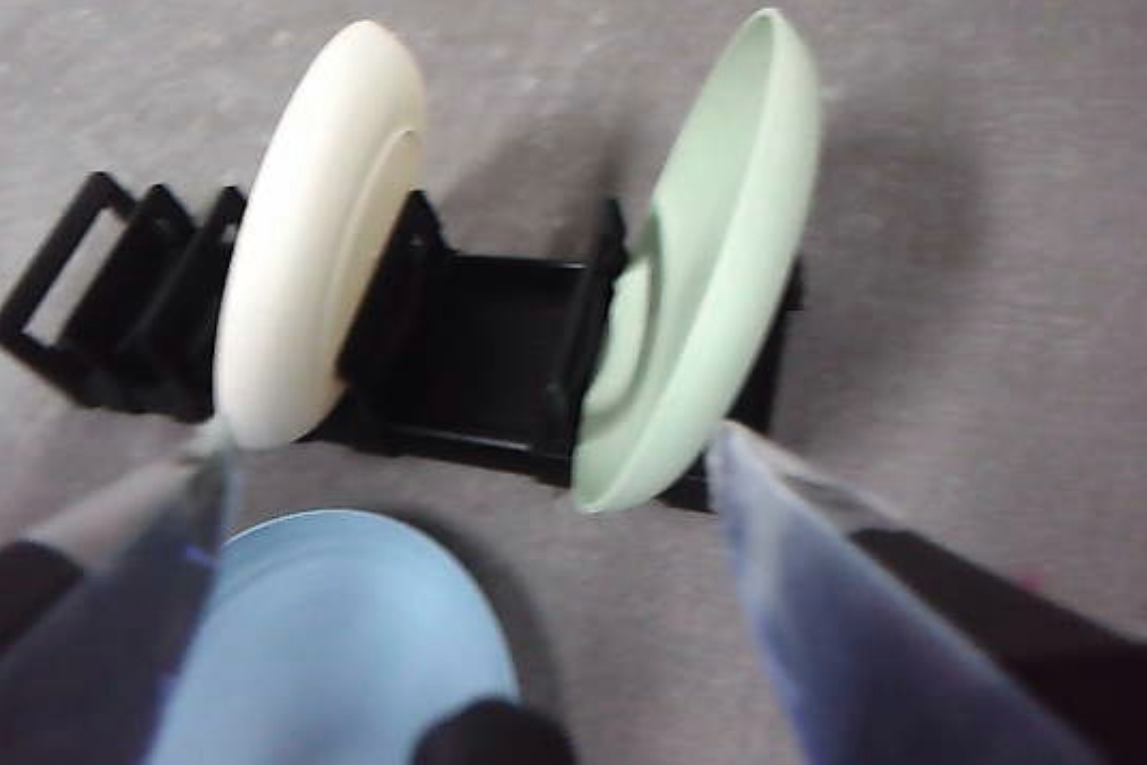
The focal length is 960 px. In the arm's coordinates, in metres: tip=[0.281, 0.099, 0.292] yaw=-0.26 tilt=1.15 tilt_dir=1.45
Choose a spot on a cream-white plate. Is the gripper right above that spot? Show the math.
Cream-white plate: at (322, 258)
Where the gripper would land: below the picture
Gap right in the picture ≈ -0.097 m
Gap up in the picture ≈ 0.173 m
Picture right, in the arm's axes = (cos(yaw), sin(yaw)) = (cos(-0.26), sin(-0.26)) = (0.966, -0.257)
Picture up, in the arm's axes = (-sin(yaw), cos(yaw)) = (0.257, 0.966)
Move = gap right × picture right + gap up × picture up = -0.097 × (0.966, -0.257) + 0.173 × (0.257, 0.966) = (-0.049, 0.192) m
Goal = tip + move = (0.281, 0.099) + (-0.049, 0.192) = (0.232, 0.291) m
Length of the move = √((-0.049)² + 0.192²) = 0.198 m
Lined up (within 0.02 m)? 0.198 ≥ 0.02, so no
